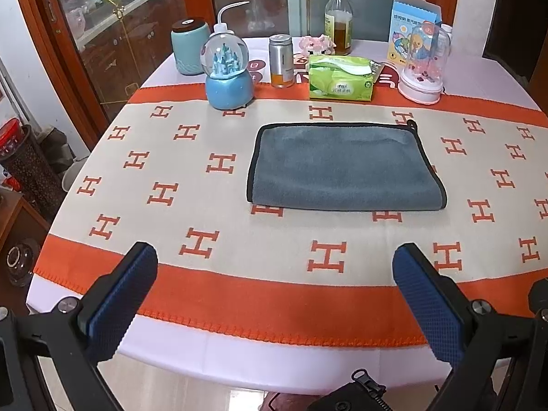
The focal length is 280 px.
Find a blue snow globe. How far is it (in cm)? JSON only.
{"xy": [227, 74], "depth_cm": 53.3}
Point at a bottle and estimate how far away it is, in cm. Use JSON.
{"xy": [338, 19], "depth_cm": 65.2}
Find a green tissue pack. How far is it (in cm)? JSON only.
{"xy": [340, 82], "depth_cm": 54.0}
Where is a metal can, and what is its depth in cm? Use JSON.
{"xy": [281, 62], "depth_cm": 58.5}
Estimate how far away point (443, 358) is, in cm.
6.3
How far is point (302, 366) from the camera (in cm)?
25.6
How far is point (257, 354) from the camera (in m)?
0.27
